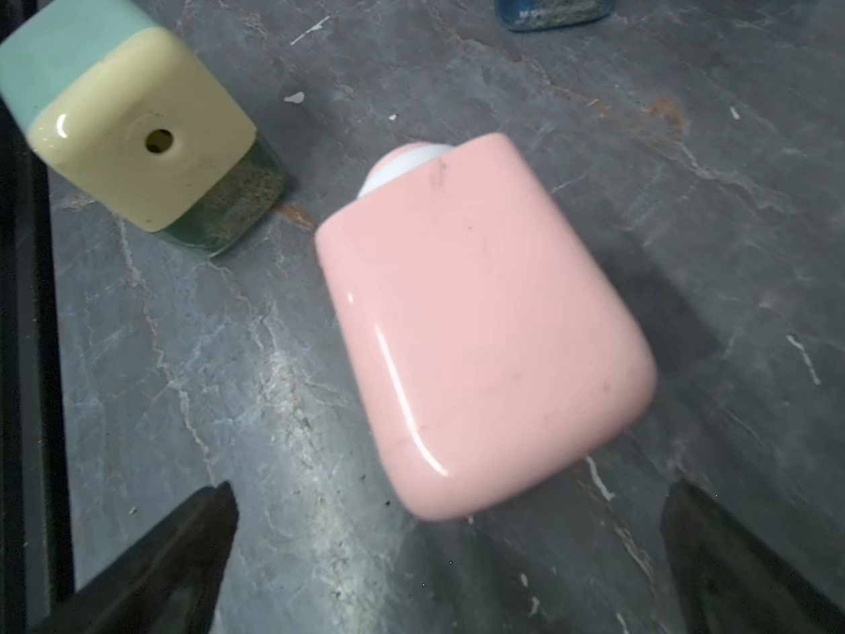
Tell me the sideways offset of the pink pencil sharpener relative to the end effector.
Right 8 millimetres

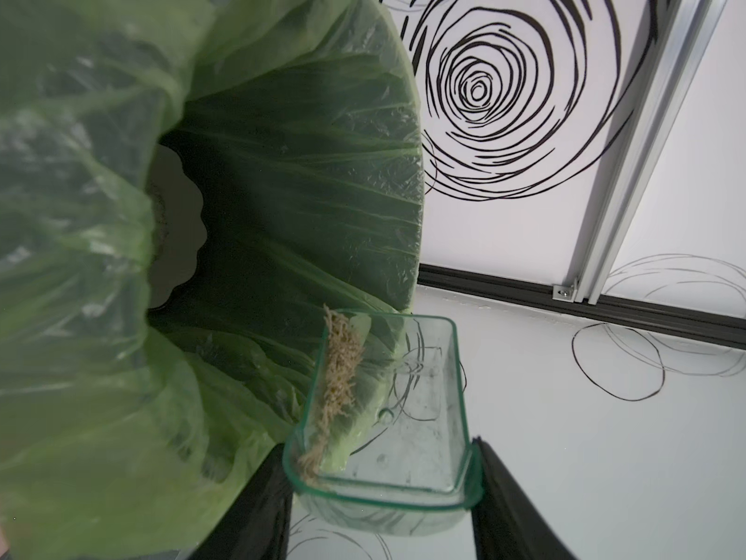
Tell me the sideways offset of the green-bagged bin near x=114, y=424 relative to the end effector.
Left 59 millimetres

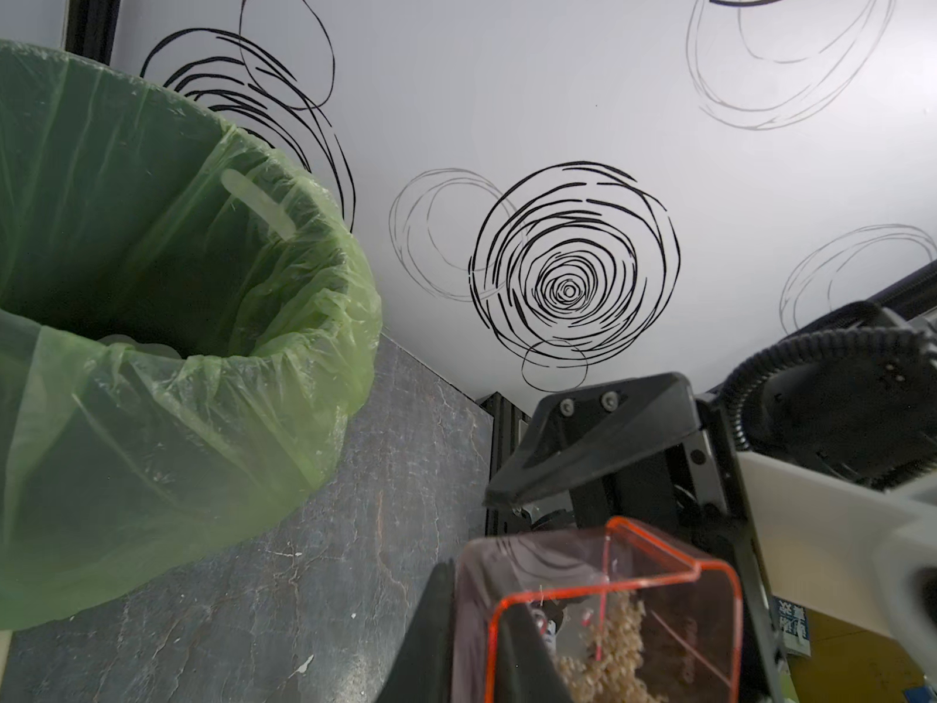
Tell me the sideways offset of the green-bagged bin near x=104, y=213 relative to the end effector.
Left 246 millimetres

